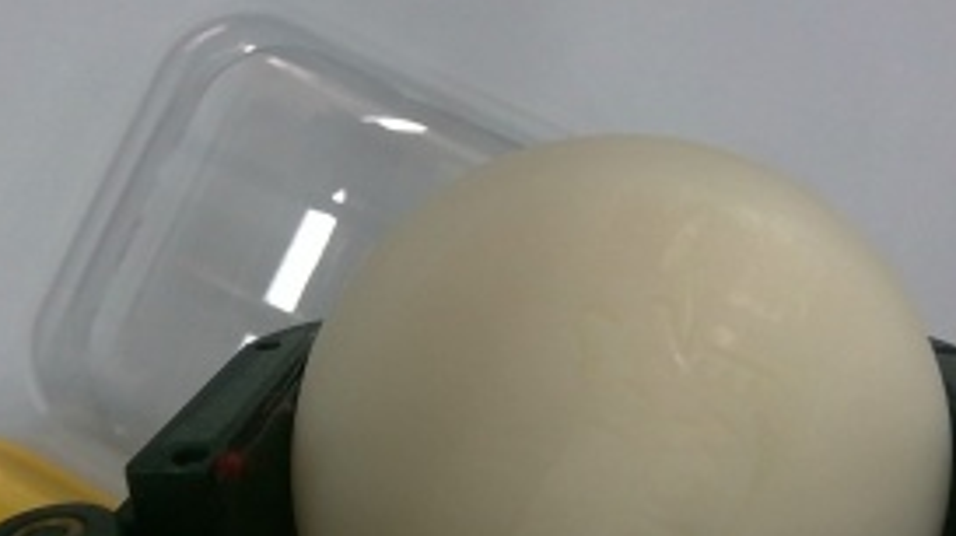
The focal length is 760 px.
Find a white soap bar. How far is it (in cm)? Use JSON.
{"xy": [621, 446], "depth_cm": 6.6}
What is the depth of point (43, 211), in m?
0.171
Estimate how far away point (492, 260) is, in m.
0.069
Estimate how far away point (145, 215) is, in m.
0.169
